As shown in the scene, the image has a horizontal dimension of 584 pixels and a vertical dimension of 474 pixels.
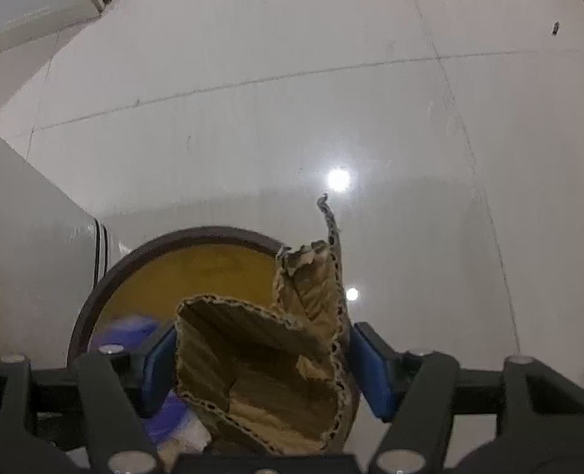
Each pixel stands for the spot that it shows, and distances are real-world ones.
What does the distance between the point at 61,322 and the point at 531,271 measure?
2.072 ft

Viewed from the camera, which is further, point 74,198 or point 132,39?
point 132,39

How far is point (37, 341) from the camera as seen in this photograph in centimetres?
46.1

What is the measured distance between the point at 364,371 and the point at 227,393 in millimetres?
54

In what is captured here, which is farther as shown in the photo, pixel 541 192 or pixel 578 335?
pixel 541 192

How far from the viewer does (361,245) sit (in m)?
0.630

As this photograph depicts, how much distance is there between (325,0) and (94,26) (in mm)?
515

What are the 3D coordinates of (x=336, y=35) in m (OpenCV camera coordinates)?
(0.083, -0.364, 0.773)

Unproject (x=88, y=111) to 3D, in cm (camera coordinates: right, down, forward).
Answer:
(-38.5, -23.6, 78.7)

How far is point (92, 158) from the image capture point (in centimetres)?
74.6

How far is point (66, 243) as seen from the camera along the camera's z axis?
22.05 inches

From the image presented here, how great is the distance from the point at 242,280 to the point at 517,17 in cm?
73.9

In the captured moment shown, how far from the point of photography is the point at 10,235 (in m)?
0.429

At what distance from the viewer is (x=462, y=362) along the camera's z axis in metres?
0.554

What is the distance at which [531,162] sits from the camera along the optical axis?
0.639 meters

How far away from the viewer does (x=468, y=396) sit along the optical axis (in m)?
0.088

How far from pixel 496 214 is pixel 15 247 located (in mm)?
625

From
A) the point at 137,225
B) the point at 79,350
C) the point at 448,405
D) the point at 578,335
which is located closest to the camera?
the point at 448,405

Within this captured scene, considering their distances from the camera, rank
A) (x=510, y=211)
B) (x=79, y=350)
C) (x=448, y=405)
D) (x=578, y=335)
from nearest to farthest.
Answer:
(x=448, y=405) < (x=79, y=350) < (x=578, y=335) < (x=510, y=211)

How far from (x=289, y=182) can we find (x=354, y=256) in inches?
5.88

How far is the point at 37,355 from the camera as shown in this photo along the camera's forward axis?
0.458m

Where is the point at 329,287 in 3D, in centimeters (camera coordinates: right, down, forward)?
(1.1, 1.5, 13.8)

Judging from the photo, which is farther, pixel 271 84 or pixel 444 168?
pixel 271 84
